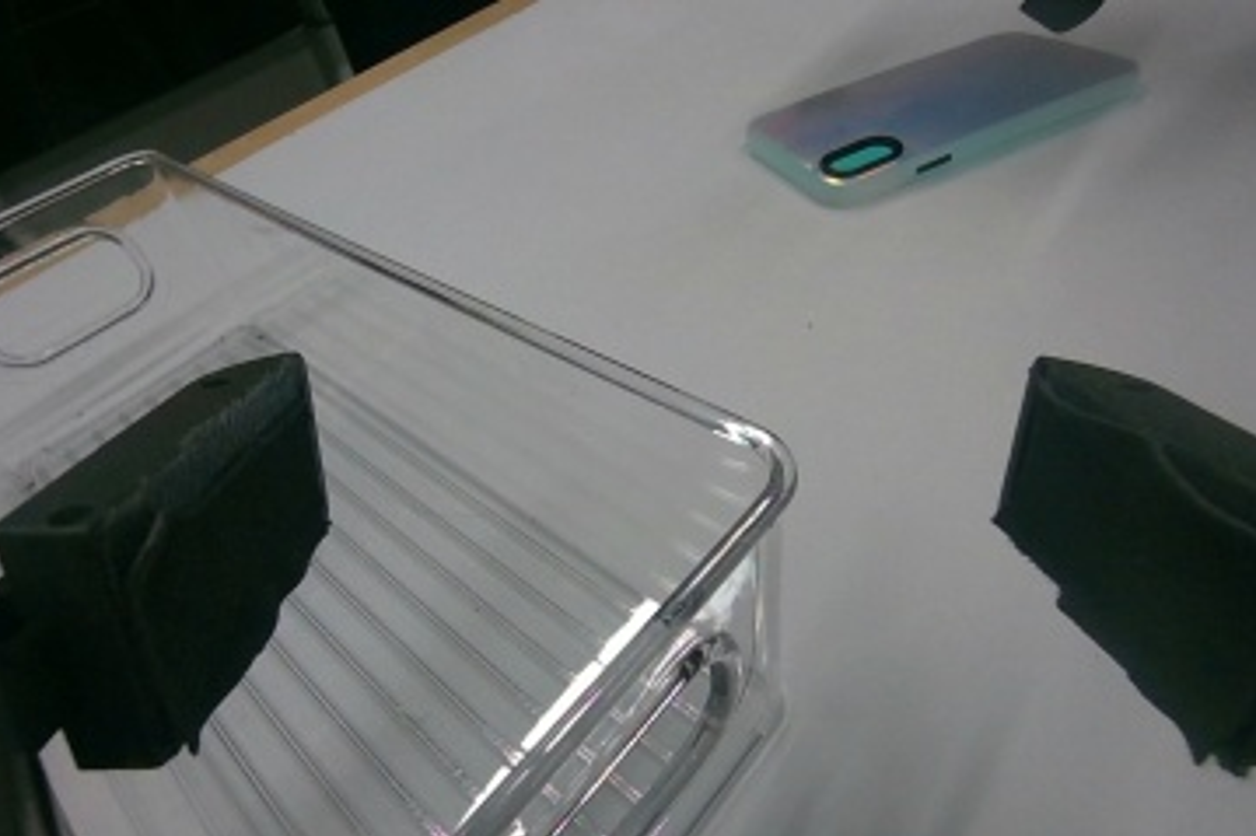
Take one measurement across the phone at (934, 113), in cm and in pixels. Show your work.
True span ≈ 15.1 cm
Edges: (778, 170), (1104, 53)
Span in pixels = √((1104 - 778)² + (170 - 53)²) = 346 px
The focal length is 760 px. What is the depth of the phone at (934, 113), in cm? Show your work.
Distance = focal length · true span / span in pixels = 760 · 15.1 / 346 = 33.2 cm
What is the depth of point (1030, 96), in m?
0.30
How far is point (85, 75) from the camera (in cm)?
143.2
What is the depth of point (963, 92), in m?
0.32
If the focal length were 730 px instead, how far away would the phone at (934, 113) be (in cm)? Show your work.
Distance = focal length · true span / span in pixels = 730 · 15.1 / 346 = 31.9 cm
